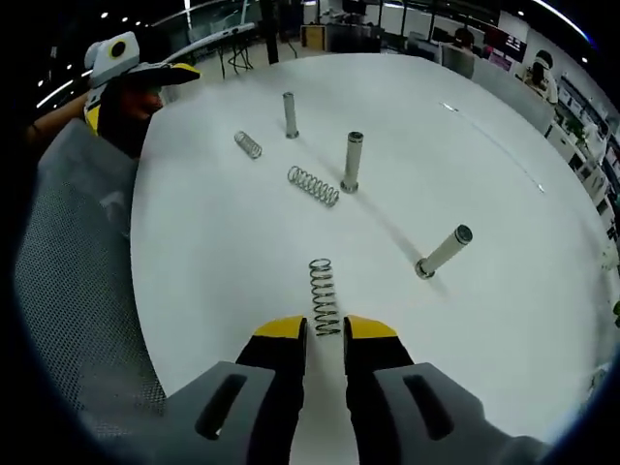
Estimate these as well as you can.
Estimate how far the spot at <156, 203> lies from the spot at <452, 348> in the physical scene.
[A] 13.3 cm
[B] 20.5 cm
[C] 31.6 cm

[C] 31.6 cm

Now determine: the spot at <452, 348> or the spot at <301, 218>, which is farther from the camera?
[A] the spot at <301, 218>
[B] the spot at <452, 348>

[A] the spot at <301, 218>

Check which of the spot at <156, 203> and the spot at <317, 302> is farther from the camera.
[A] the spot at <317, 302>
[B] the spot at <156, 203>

[B] the spot at <156, 203>

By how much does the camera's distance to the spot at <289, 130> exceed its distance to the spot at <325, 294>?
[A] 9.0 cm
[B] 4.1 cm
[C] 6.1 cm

[A] 9.0 cm

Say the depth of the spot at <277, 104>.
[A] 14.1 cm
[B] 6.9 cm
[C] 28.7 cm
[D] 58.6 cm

[C] 28.7 cm

